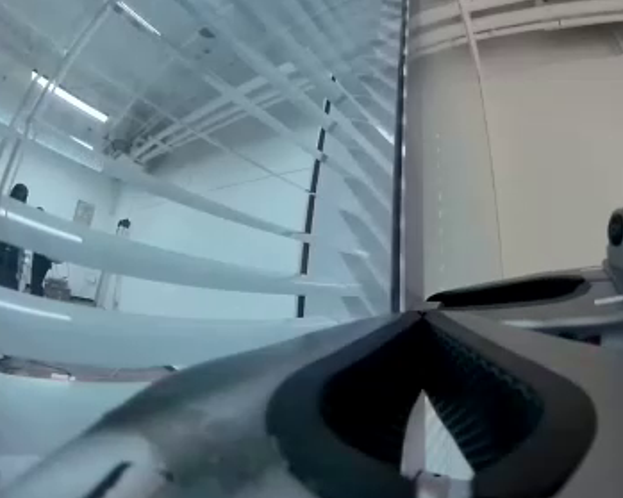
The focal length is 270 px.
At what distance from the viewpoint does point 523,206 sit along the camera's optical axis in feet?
3.778

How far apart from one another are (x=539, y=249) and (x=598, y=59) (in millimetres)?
1476

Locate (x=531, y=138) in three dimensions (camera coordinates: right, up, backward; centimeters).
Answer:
(128.1, 60.9, -113.8)

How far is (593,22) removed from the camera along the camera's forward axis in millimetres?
630

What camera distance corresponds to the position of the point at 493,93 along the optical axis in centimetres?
131.4

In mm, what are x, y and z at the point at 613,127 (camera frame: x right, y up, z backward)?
(1691, 595, -786)

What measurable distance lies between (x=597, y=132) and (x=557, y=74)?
1.803ft

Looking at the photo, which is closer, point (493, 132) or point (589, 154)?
point (589, 154)

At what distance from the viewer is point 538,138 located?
1107mm

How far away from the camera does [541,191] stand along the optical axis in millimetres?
1088

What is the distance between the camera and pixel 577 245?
37.41 inches

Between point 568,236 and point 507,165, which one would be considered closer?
point 568,236

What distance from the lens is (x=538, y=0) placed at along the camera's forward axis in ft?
2.468

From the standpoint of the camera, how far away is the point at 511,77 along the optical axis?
123.1cm

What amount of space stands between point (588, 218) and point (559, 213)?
16.2 cm

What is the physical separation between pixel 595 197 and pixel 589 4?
1264 millimetres
